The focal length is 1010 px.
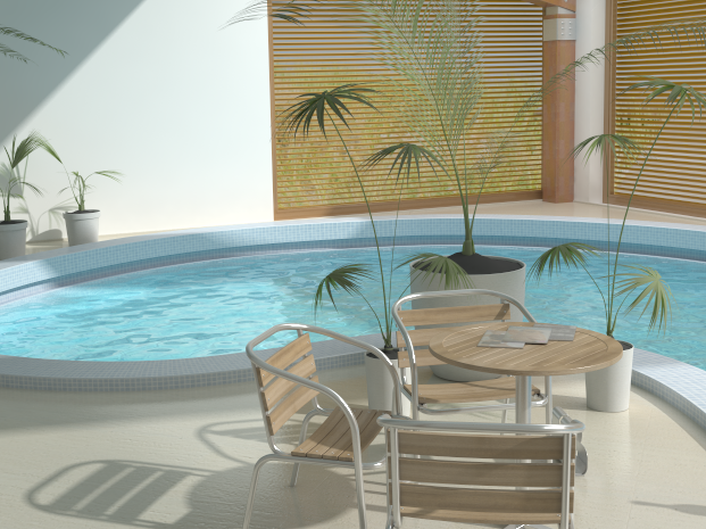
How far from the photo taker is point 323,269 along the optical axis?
10.8 m

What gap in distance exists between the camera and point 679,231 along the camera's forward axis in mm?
10890

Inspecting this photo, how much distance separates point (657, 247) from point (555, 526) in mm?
7786

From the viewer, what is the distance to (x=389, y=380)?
509cm

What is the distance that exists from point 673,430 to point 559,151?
9.23 m

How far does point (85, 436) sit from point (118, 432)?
0.16m

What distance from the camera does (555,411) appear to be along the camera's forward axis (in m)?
4.60

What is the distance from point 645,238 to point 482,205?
3010 mm

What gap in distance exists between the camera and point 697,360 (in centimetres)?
712

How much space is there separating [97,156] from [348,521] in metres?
8.32

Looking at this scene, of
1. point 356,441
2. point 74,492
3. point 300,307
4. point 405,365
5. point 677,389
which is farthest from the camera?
point 300,307

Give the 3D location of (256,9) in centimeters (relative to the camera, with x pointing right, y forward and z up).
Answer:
(-116, 1199, 307)

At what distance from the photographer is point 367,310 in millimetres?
8802

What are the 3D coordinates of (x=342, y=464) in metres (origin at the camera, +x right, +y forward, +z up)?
(-0.04, 3.64, -0.71)

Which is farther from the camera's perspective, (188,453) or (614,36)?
(614,36)

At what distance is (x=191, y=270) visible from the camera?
35.6 feet

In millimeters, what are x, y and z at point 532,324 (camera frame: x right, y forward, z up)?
(714, 4079, -239)

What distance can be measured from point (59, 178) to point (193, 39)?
226 centimetres

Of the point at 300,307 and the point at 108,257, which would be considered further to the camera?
the point at 108,257

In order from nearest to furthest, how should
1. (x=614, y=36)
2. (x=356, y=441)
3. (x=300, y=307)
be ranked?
(x=356, y=441) → (x=300, y=307) → (x=614, y=36)

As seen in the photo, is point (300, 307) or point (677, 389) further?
point (300, 307)

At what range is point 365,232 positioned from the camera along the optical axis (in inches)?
473

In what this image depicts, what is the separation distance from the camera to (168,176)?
1184cm
